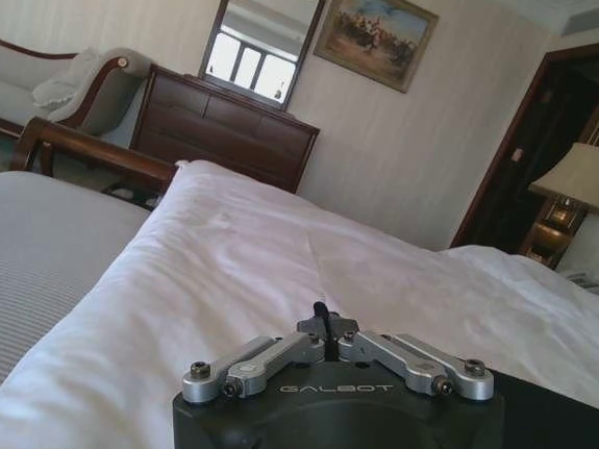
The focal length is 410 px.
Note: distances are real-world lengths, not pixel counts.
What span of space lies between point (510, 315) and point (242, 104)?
87.60 inches

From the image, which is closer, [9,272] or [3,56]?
[9,272]

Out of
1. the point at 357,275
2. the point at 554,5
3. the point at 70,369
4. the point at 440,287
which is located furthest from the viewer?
the point at 554,5

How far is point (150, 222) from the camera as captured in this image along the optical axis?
0.808 metres

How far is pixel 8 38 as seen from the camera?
2.910 meters

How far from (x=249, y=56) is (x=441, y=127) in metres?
1.643

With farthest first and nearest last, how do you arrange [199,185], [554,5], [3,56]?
[554,5] → [3,56] → [199,185]

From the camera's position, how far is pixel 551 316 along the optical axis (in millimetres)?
1093

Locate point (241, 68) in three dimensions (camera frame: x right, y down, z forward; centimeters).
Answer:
(-43.4, -116.8, 308.7)

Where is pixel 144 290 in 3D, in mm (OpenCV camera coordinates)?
(-183, 78, 484)

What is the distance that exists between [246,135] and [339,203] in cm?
107.4

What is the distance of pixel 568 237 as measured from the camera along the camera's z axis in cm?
226.9

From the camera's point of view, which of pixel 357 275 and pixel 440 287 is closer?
pixel 357 275

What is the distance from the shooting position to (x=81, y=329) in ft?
1.258

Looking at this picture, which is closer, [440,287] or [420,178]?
[440,287]

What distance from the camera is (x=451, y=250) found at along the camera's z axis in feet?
5.674

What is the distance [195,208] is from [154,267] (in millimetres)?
339

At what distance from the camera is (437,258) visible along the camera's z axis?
140.9 centimetres

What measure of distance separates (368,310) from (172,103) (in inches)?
94.67

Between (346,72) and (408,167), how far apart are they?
0.931 meters

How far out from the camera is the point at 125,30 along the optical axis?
2976mm

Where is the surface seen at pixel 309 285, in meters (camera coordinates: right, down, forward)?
(0.017, 0.098, 0.656)

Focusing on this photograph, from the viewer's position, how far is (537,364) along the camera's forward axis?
0.712 m
